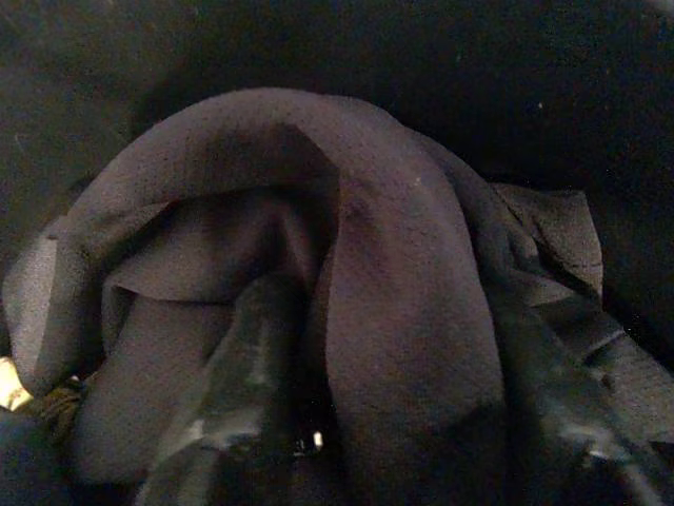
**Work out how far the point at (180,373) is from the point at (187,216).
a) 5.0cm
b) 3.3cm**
b)

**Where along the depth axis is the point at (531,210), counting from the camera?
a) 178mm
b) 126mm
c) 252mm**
b)

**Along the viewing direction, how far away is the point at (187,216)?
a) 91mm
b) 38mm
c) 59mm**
a)

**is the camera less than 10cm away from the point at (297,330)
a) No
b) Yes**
b)

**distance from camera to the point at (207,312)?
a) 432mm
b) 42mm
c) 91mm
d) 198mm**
c)

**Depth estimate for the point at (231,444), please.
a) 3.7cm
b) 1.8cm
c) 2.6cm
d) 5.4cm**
d)

